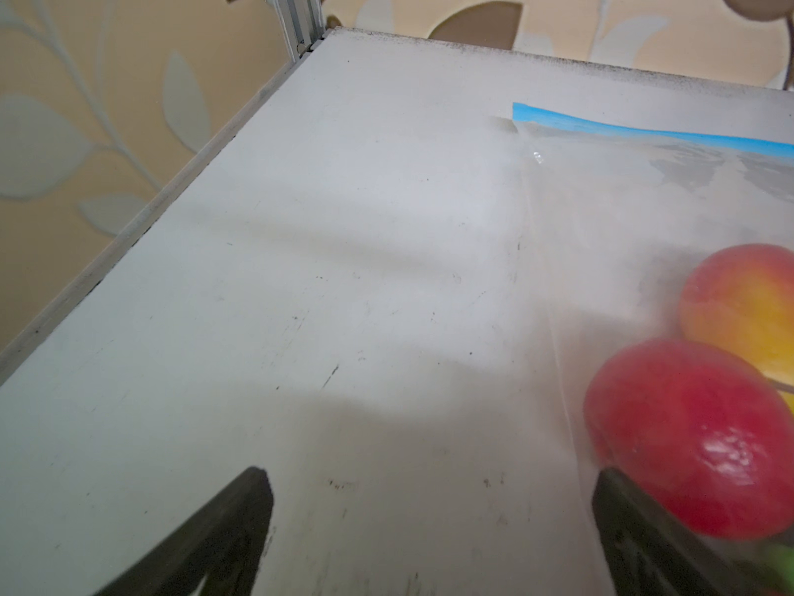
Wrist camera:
[request] How far does the glossy red tomato sit from the gripper fingertips?
[reply] 8.0 cm, roughly.
